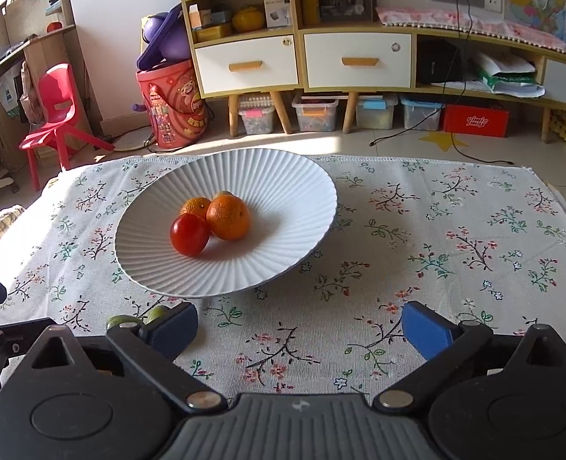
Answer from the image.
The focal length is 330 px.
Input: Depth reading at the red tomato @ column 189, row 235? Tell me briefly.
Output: Roughly 27.0 cm from the viewpoint.
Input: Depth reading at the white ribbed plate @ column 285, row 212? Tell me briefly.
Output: Roughly 30.7 cm from the viewpoint.
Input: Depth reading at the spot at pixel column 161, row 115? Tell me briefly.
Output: Roughly 117.8 cm from the viewpoint.
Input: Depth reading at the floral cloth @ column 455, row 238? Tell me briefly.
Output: Roughly 28.1 cm from the viewpoint.
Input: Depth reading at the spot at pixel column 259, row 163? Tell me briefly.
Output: Roughly 35.2 cm from the viewpoint.
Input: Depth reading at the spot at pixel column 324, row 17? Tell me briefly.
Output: Roughly 104.5 cm from the viewpoint.
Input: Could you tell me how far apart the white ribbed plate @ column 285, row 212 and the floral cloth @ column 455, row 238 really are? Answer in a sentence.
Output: They're about 16.7 cm apart.
